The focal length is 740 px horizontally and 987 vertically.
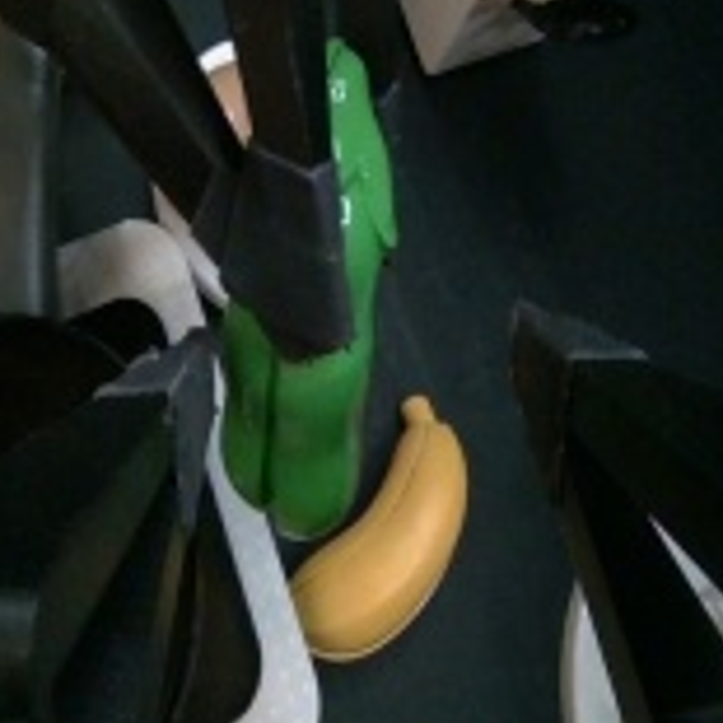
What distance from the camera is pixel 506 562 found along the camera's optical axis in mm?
281

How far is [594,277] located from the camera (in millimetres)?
321

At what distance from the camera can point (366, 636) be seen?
244 mm

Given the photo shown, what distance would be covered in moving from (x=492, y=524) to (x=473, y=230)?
0.09m

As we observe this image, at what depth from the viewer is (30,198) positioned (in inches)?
7.85

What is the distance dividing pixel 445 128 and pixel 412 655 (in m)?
0.16

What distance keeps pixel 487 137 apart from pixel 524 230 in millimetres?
35

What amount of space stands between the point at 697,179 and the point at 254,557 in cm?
25.5

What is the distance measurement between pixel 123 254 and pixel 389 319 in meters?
0.10

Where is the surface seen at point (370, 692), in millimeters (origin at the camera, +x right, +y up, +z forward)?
(3, -83, 257)

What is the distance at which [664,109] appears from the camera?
0.36 meters

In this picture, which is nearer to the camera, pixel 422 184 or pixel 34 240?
pixel 34 240

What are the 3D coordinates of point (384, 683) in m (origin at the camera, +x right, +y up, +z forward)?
(0.008, -0.082, 0.259)

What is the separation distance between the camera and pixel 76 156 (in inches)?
10.19

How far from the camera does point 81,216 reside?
10.05 inches

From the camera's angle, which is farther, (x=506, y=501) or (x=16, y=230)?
(x=506, y=501)

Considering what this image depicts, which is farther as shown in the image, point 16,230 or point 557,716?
point 557,716

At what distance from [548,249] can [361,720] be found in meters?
0.16

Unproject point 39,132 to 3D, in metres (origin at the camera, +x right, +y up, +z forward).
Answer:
(-0.094, 0.050, 0.206)

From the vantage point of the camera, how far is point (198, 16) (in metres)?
0.29

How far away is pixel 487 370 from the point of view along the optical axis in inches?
11.60
